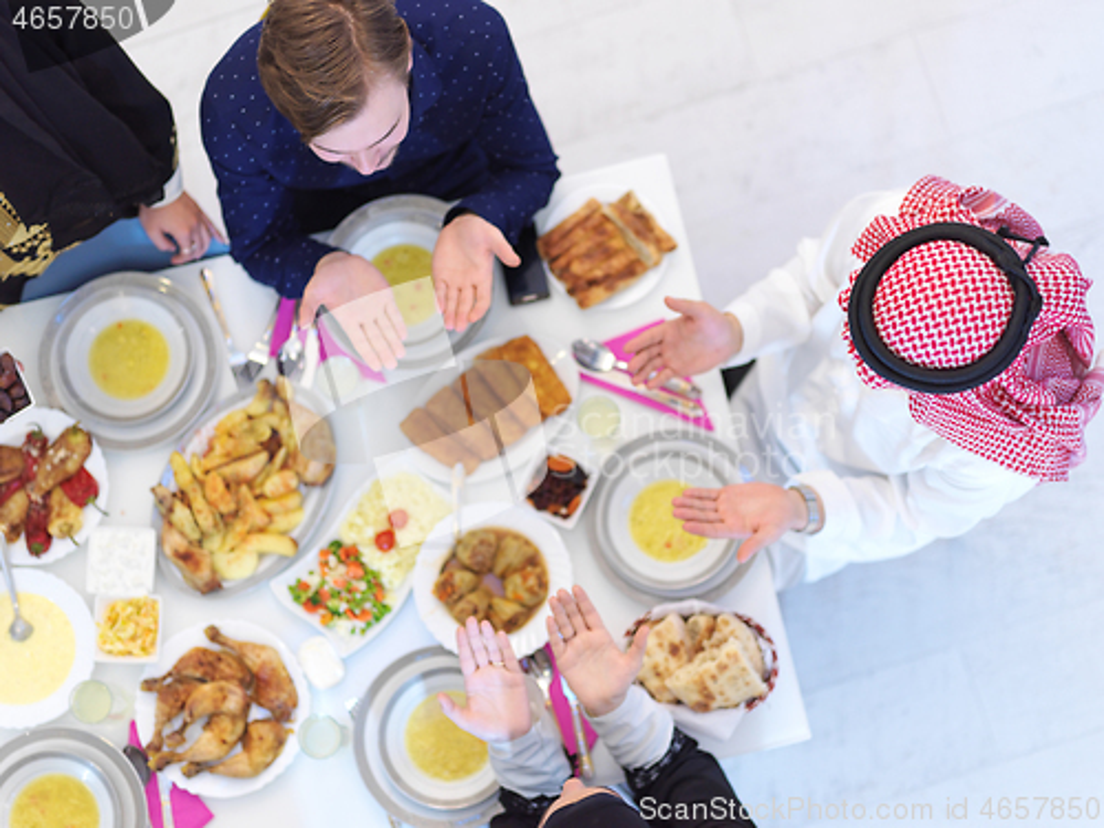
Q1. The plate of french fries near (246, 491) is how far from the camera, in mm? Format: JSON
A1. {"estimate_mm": 1832}

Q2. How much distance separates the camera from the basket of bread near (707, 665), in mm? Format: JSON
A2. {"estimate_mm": 1709}

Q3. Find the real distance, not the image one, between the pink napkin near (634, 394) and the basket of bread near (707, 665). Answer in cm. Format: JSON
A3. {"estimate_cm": 44.7}

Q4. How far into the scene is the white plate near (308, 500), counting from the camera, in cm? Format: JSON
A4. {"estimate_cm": 184.8}

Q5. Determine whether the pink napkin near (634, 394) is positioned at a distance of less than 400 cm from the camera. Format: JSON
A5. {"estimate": true}

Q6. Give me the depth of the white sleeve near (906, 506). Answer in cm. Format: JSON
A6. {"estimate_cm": 180.1}

